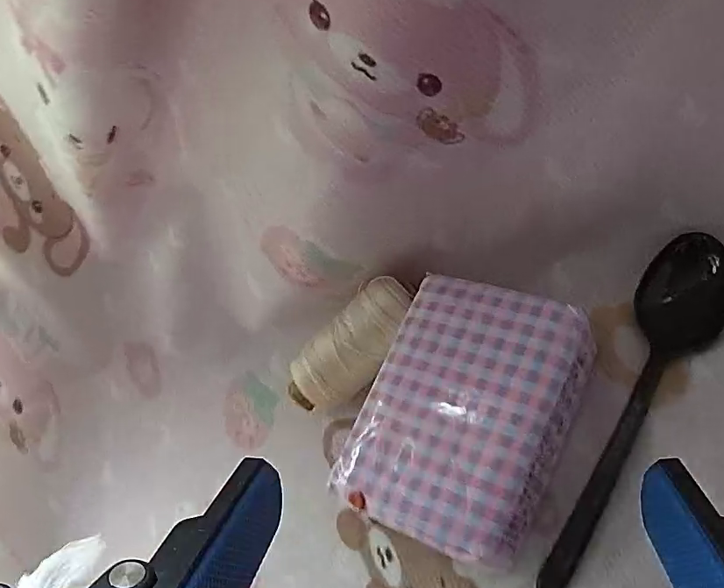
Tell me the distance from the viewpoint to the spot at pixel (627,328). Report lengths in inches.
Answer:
5.8 in
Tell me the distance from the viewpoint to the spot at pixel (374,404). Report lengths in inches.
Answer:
5.8 in
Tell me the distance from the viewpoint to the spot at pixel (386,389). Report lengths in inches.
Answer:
5.8 in
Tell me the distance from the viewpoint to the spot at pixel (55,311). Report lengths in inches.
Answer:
8.9 in
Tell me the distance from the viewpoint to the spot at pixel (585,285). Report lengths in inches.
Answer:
6.2 in
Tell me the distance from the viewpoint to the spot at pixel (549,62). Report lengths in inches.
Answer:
4.2 in
